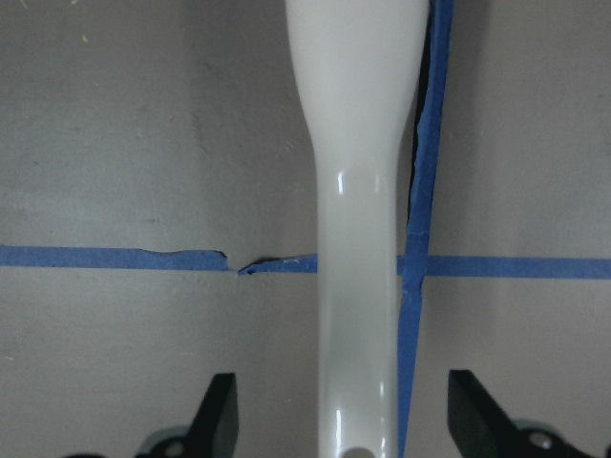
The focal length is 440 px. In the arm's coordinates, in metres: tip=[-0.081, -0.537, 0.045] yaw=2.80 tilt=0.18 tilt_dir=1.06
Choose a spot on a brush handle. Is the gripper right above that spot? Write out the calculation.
Brush handle: pixel (355, 48)
Going straight down, the gripper lands at: (340, 390)
Gap right in the picture ≈ 0.003 m
Gap up in the picture ≈ 0.114 m
Picture right, in the arm's axes = (cos(yaw), sin(yaw)) = (cos(2.80), sin(2.80)) = (-0.942, 0.335)
Picture up, in the arm's axes = (-sin(yaw), cos(yaw)) = (-0.335, -0.942)
Move = gap right × picture right + gap up × picture up = 0.003 × (-0.942, 0.335) + 0.114 × (-0.335, -0.942) = (-0.041, -0.106) m
Goal = tip + move = (-0.081, -0.537) + (-0.041, -0.106) = (-0.122, -0.643) m
Distance to move = √((-0.041)² + (-0.106)²) = 0.114 m
Lined up (within 0.02 m)? 0.114 ≥ 0.02, so no
